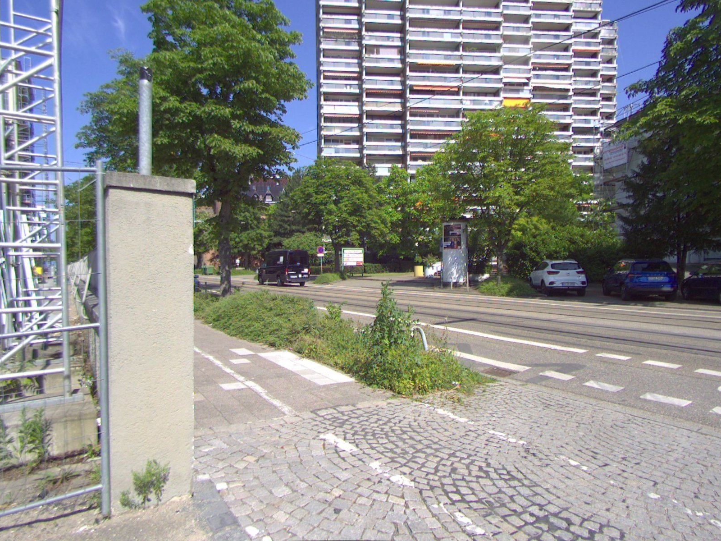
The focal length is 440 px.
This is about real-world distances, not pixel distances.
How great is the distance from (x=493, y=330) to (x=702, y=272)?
11.8 m

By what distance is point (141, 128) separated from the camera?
9.34ft

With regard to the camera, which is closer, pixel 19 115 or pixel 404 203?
pixel 19 115

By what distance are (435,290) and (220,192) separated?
1244 cm

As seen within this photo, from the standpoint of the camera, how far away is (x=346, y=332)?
26.9 feet

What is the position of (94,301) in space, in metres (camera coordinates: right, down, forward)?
(-1.51, 0.17, 2.47)

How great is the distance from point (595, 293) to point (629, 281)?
7.64 feet

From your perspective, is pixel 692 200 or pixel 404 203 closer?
pixel 692 200

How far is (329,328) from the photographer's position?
8370 mm

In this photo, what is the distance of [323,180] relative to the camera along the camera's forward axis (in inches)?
1551

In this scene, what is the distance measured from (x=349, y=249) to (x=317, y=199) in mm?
21712

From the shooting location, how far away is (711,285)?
52.9 feet

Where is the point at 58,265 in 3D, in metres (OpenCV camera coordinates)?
(-2.48, -0.04, 3.56)

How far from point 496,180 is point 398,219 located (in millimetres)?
25212

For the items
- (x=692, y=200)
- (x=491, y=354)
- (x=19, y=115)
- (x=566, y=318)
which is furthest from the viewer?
(x=692, y=200)

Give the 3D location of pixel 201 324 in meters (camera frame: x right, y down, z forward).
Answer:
(-4.02, 1.30, 11.06)

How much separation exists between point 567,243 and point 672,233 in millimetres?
5941

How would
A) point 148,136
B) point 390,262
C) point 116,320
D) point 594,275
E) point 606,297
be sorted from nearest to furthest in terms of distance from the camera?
point 116,320 → point 148,136 → point 606,297 → point 594,275 → point 390,262

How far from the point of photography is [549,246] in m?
27.7

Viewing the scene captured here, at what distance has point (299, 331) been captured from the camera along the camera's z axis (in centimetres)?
851

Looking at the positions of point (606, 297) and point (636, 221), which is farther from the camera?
point (636, 221)

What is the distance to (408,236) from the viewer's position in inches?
1993

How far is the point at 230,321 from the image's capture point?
10.1 m
